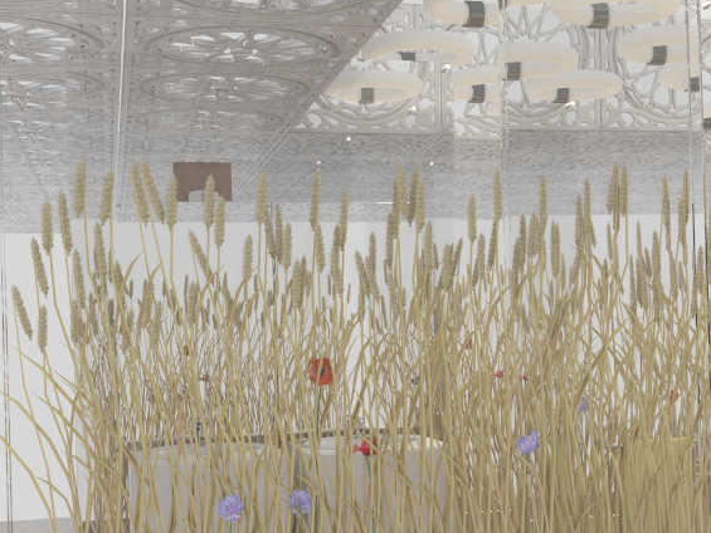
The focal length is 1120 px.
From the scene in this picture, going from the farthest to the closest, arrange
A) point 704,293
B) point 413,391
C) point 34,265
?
point 704,293 > point 413,391 > point 34,265

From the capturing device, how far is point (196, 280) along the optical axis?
106 inches

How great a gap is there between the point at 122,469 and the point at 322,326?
1.90 ft

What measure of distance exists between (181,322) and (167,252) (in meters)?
0.17

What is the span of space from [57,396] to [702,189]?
1747 millimetres

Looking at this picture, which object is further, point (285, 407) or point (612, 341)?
point (612, 341)

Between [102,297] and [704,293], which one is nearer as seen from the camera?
[102,297]

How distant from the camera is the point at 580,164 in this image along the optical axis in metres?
2.91

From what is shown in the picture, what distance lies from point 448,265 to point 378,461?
524 mm

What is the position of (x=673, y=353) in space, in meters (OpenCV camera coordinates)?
(0.85, 0.23, 2.94)

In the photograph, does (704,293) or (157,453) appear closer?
(157,453)

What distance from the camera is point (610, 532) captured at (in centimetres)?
287

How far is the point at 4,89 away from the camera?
2620mm

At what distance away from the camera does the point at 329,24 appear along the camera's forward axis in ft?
9.16

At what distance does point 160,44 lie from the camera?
2701 mm

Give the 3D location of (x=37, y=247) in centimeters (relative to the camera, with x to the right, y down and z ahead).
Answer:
(-73, -4, 261)

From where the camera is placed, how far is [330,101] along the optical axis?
109 inches

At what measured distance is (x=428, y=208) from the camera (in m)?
2.82

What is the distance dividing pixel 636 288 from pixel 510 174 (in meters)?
0.46

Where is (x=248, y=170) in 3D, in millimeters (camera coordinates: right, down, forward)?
(-256, -231, 2726)

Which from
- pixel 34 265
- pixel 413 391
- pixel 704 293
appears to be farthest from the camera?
pixel 704 293

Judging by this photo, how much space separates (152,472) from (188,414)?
16 centimetres

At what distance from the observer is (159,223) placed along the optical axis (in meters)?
2.67
